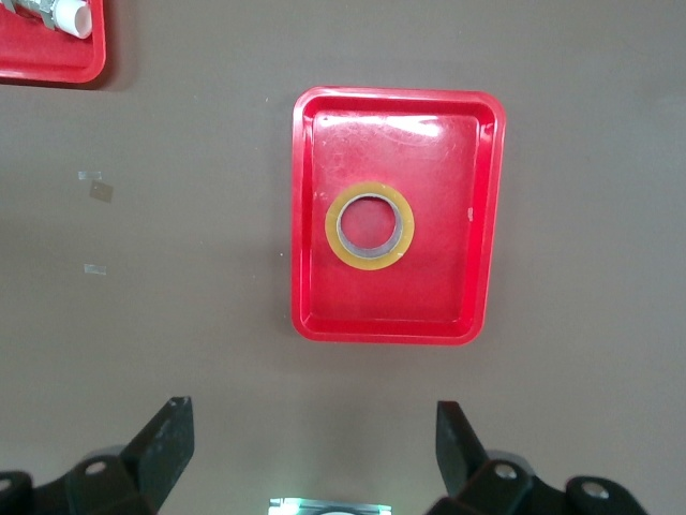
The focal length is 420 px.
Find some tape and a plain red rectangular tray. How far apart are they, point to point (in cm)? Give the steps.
Tape: at (375, 258), depth ≈ 52.6 cm
Plain red rectangular tray: at (427, 144), depth ≈ 54.3 cm
Gap across the image ≈ 16.4 cm
Depth gap = 54.3 - 52.6 = 1.7 cm
Total distance = √(gap across the image² + depth gap²) = √(16.4² + 1.7²) = 16.5 cm
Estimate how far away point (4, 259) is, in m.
0.582
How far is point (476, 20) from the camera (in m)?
0.512
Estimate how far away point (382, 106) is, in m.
0.526
